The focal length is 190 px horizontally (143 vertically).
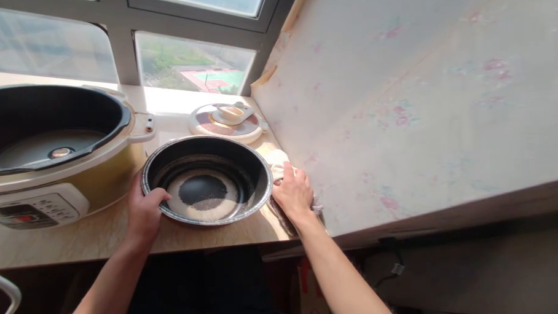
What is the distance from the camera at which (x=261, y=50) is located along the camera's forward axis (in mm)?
675

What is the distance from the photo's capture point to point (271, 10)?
0.56 meters

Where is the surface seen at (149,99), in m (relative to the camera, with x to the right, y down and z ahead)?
(-0.500, -0.298, 0.626)

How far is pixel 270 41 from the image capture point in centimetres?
65.0

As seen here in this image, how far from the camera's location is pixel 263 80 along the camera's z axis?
0.74 m

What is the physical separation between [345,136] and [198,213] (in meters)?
0.37

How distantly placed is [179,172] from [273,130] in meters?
0.38

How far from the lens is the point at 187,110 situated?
64.9 centimetres

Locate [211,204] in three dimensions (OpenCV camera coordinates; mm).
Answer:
(-149, 139, 422)

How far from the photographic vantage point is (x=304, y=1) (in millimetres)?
484

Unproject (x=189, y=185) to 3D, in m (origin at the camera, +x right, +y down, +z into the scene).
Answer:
(-0.208, 0.089, 0.430)

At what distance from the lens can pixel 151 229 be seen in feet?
0.82

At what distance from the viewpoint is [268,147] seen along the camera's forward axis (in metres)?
0.63

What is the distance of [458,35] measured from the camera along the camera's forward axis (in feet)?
0.91

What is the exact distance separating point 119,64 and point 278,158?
742 mm

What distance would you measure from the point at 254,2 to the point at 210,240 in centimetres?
90.4
